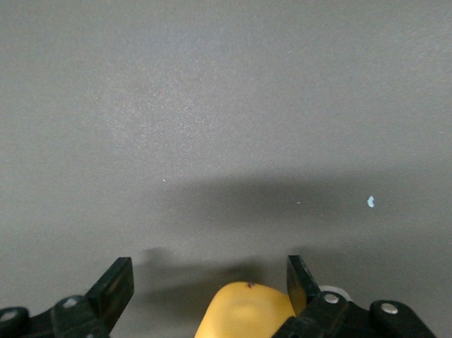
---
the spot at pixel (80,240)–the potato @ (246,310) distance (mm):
113
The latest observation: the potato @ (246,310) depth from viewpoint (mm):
132
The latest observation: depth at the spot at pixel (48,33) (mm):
164
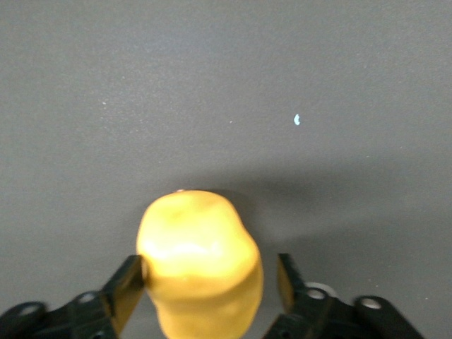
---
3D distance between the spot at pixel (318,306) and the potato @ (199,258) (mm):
57
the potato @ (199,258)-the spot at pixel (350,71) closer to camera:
potato @ (199,258)
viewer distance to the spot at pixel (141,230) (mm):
152
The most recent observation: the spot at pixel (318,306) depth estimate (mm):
103
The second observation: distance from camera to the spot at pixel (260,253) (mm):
192
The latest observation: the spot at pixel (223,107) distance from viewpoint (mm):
179
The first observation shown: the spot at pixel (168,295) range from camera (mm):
174
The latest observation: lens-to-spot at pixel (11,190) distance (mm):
181
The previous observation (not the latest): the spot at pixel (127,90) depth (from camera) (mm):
165
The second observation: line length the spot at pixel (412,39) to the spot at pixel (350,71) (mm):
45
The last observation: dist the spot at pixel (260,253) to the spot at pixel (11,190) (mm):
174
